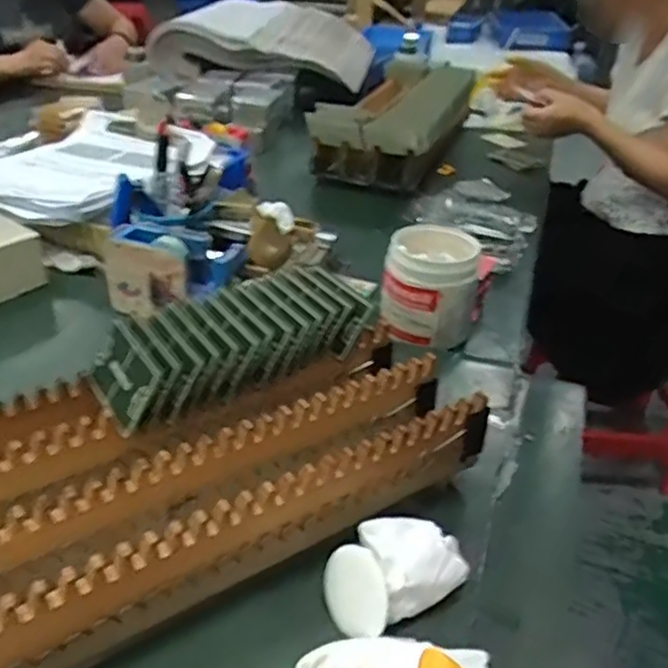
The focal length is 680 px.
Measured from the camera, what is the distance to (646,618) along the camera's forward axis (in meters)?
1.309

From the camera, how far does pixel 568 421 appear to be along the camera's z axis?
59.1 centimetres

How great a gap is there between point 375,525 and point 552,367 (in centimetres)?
119.9

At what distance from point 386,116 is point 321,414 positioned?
67.0 cm

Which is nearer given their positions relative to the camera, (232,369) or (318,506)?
(318,506)

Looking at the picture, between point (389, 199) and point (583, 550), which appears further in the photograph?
point (583, 550)

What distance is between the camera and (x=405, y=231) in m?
0.687

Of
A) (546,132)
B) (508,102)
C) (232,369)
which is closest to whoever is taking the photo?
(232,369)

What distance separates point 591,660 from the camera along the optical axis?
1.212 meters

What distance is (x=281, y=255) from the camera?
0.739 m

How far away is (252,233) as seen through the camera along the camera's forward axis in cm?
72.4

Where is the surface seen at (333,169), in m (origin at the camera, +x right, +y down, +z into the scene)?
(-0.001, -0.260, 1.070)

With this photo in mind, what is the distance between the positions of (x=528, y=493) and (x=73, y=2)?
1.605 metres

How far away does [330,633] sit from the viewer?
39.6cm

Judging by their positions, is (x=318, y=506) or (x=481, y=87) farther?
(x=481, y=87)

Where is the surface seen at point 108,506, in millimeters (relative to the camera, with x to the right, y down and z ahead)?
(-131, 100, 393)

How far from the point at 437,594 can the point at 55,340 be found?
1.469 feet

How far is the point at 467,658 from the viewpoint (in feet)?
1.275

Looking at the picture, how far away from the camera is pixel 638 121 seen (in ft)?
4.305

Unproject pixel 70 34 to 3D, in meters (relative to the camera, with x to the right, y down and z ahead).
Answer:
(-0.652, -0.739, 1.670)

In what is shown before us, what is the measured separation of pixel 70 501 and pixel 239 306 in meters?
0.182

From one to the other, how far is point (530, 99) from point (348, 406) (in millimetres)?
963

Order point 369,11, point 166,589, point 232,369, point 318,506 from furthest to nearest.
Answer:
point 369,11 → point 232,369 → point 318,506 → point 166,589
